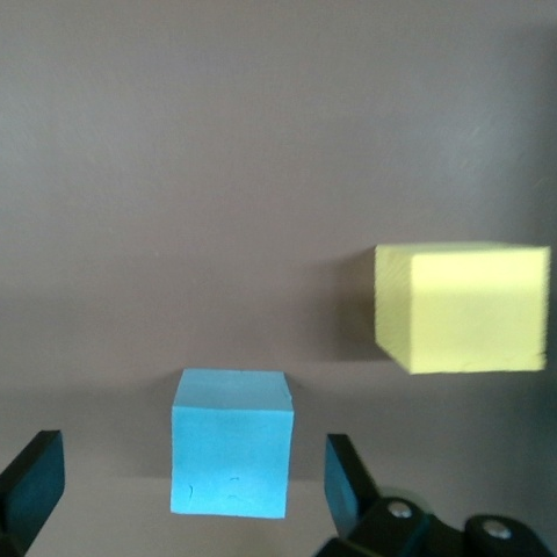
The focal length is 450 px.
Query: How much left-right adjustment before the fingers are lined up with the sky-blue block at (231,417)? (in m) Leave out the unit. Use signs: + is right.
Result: 0.013
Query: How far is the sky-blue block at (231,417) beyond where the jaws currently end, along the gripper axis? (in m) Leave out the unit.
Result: 0.056
